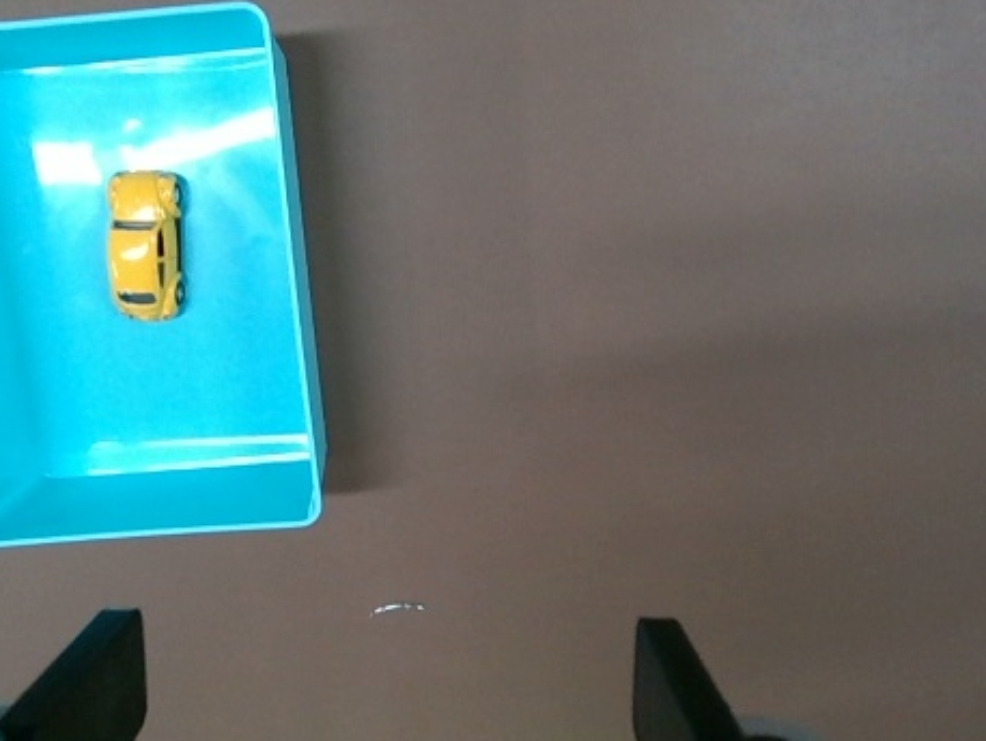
Measure how far the teal bin at (x=302, y=287) is from the gripper's fingertips.
[A] 0.628 metres
[B] 0.264 metres
[C] 0.407 metres
[D] 0.969 metres
Answer: C
